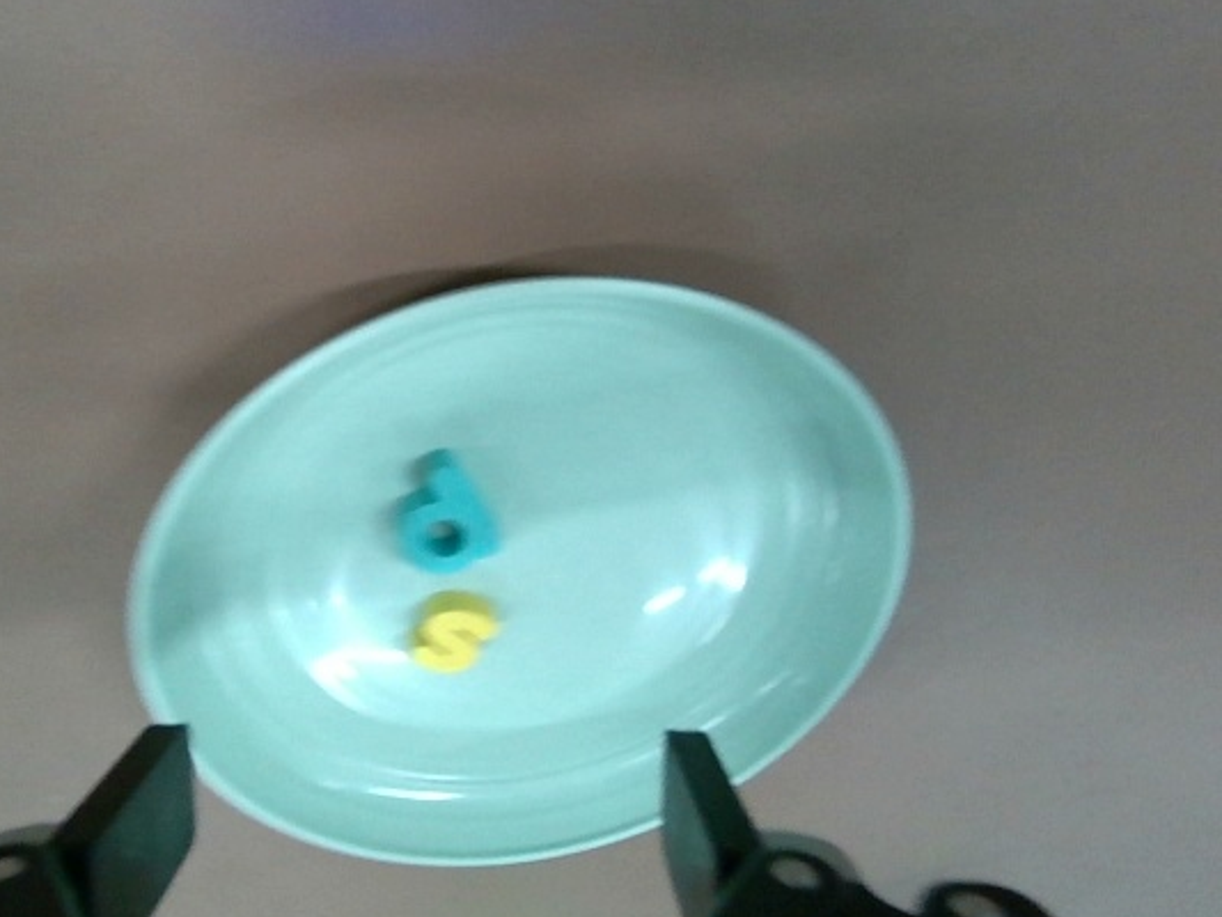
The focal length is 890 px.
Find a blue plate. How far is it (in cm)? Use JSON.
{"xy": [688, 482], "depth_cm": 23.5}
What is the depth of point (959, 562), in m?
0.28
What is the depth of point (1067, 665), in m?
0.31
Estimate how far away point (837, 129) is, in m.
0.20
